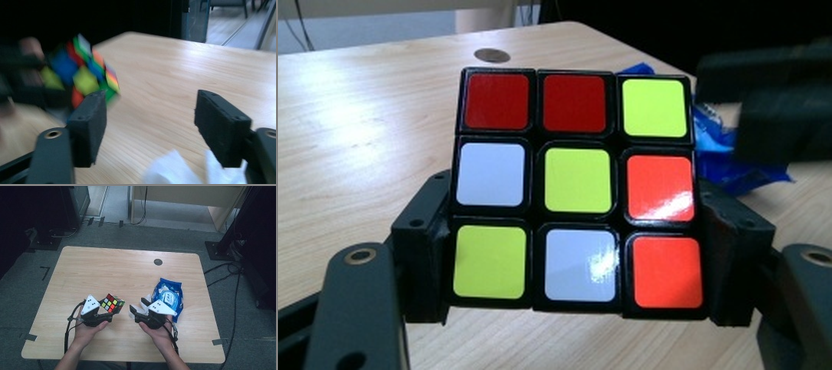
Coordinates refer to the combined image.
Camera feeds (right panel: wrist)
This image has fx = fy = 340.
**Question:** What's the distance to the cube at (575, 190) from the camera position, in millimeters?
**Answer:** 86 millimeters.

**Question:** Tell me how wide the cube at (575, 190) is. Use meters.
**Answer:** About 0.017 meters across.

